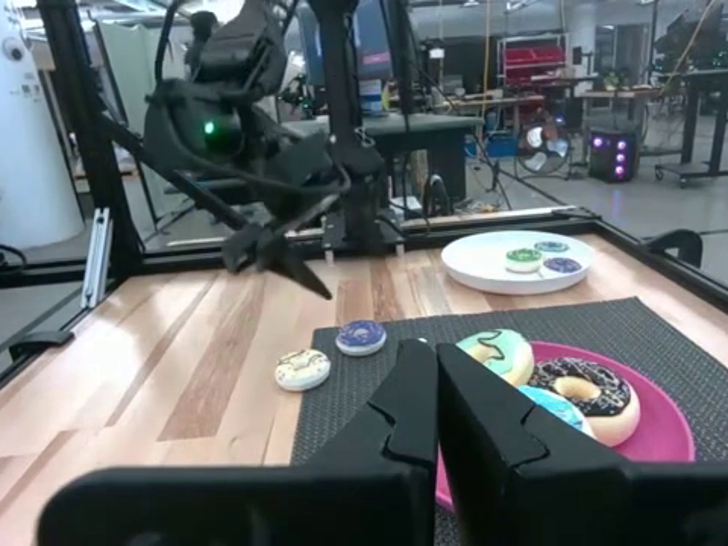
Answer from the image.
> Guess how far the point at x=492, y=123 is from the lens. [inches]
143.0 inches
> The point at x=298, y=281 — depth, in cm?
47.2 centimeters
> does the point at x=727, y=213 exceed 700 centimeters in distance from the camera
No
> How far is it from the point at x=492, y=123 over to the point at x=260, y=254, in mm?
3526 millimeters
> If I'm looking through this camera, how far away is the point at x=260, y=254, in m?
0.447 meters
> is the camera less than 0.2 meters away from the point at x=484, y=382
Yes
